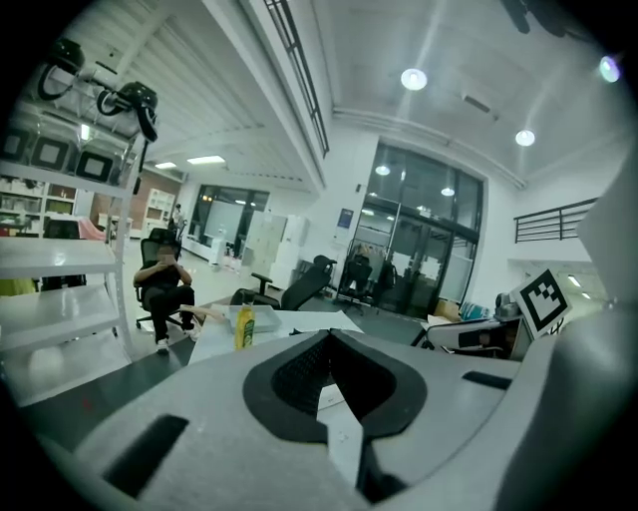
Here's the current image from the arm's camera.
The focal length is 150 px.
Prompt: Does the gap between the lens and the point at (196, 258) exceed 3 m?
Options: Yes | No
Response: Yes

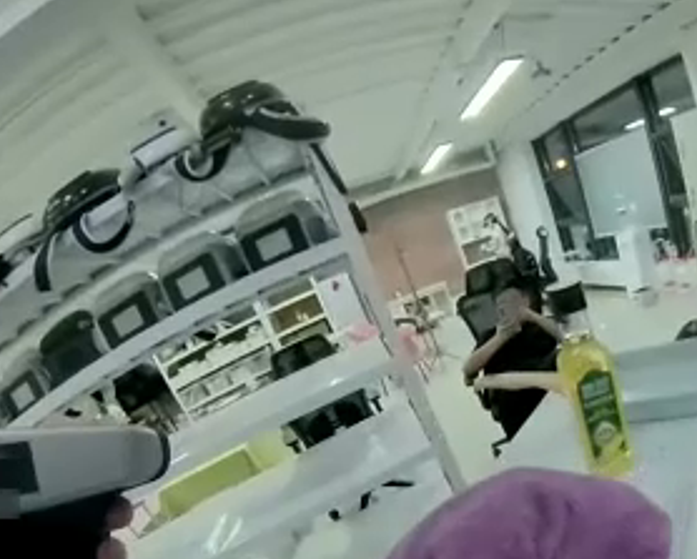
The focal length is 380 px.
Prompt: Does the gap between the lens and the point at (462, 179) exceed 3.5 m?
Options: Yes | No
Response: Yes

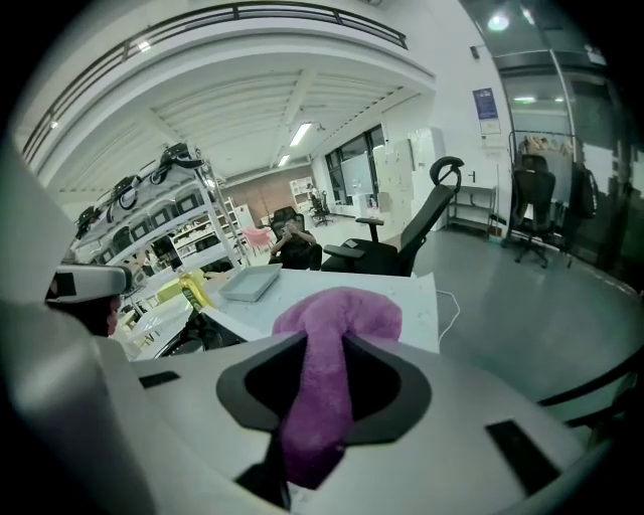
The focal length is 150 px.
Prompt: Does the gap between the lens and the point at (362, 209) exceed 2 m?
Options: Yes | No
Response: Yes

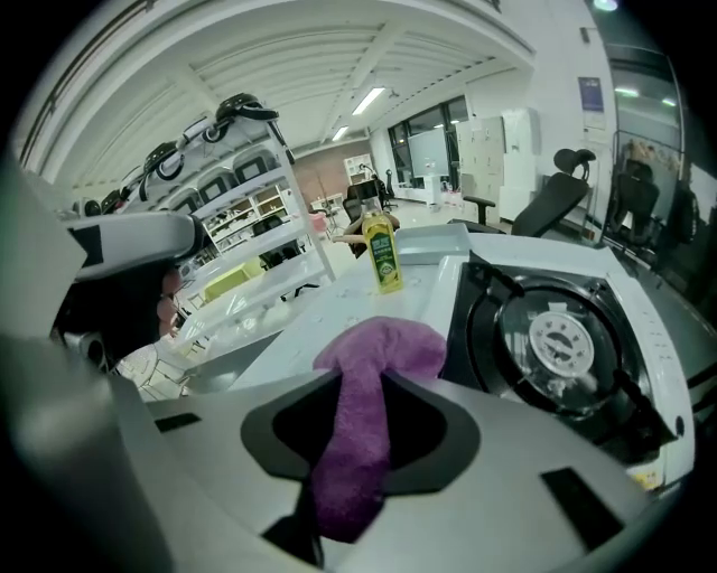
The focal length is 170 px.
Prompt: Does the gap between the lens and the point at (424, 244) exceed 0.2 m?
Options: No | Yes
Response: Yes

